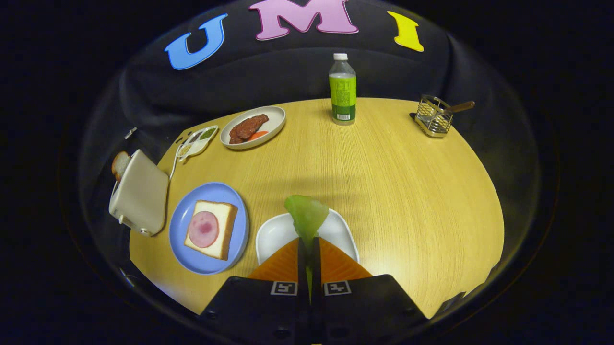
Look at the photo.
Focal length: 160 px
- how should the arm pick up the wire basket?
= Grip it by its handle and lift slowly, keeping it level.
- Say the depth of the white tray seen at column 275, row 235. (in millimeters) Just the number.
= 223
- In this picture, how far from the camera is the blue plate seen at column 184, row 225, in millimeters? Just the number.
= 236
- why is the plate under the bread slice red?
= It's not red, it's blue.
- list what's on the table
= Toaster, bread on a plate, bottle, wire basket, dish of meat, sectioned dish, white dish, green leafy item in the gripper.
